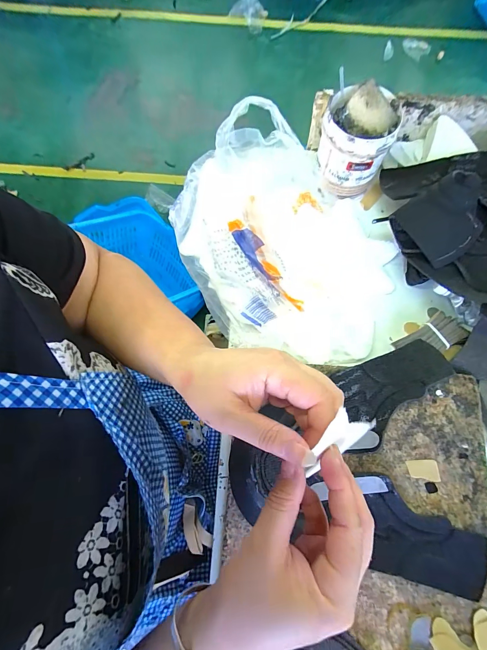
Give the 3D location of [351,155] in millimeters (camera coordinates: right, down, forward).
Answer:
(139, -203, 415)

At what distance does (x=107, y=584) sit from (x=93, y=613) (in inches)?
0.59

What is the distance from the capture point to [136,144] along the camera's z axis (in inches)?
64.70

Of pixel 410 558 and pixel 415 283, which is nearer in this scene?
pixel 410 558

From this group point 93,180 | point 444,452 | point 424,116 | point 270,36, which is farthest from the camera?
point 270,36

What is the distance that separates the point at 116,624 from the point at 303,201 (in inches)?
20.30

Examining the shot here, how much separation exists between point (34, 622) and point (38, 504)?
0.06 meters

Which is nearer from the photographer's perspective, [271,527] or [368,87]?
[271,527]

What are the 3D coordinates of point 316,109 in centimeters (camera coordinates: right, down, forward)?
(10.6, -29.0, 47.3)

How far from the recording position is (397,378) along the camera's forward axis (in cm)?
33.9

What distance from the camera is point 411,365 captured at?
1.120 ft

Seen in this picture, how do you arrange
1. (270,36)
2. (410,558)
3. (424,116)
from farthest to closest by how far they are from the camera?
(270,36) > (424,116) > (410,558)

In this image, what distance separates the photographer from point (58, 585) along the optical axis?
145mm

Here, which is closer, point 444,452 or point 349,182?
point 444,452

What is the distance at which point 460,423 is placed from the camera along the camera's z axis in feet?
1.09

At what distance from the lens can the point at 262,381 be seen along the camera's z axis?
0.18m

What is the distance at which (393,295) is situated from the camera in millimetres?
428

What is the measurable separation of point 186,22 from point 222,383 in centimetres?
255.6

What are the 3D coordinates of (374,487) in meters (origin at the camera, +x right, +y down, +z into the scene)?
(0.141, 0.180, 0.290)

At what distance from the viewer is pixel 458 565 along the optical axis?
0.865 feet

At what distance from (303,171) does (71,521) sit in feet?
1.67

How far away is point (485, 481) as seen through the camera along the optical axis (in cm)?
30.5

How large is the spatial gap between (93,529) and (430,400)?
0.36m
